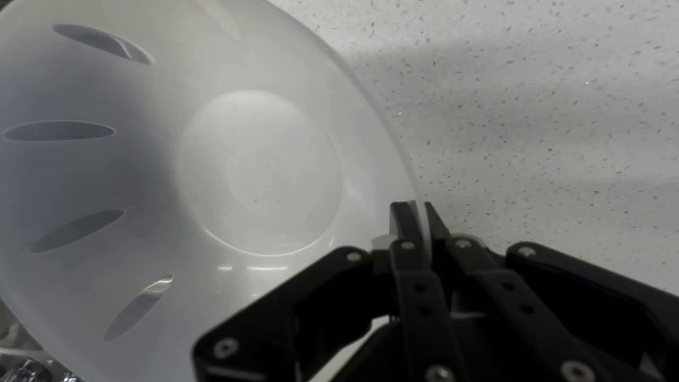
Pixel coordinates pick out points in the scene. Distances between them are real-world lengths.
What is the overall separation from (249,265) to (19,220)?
12.1 centimetres

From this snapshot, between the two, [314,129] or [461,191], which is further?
[461,191]

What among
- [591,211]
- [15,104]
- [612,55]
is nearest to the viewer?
[15,104]

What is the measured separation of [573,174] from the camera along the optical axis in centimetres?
29.5

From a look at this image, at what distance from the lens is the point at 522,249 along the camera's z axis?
12.0 cm

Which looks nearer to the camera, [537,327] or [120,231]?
[537,327]

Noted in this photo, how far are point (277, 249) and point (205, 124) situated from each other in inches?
3.54

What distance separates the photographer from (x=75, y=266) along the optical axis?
209 mm

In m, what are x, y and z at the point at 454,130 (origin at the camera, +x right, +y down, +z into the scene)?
(0.086, -0.043, 0.301)

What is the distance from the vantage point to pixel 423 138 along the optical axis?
309mm

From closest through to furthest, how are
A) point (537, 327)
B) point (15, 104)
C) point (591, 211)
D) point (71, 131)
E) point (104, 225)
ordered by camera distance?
1. point (537, 327)
2. point (15, 104)
3. point (71, 131)
4. point (104, 225)
5. point (591, 211)

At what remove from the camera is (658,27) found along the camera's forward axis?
0.801ft

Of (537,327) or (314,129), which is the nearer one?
(537,327)

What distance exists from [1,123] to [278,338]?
17.9 cm

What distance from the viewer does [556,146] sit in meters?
0.288

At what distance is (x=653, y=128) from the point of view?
269 millimetres

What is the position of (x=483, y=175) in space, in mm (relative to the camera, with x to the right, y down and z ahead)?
(113, -9, 310)

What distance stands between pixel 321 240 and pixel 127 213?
11.5 cm

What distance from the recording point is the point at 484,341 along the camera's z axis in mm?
87

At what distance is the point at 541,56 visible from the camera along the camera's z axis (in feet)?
0.872

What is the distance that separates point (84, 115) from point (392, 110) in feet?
0.666

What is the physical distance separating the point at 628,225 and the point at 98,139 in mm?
368

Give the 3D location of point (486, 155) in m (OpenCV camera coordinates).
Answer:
(0.112, -0.025, 0.303)
